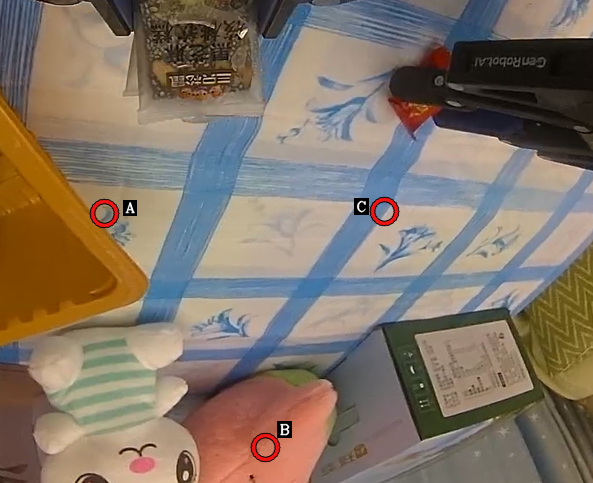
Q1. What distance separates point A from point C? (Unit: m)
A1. 0.190

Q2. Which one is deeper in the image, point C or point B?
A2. point B

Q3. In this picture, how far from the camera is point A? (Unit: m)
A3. 0.286

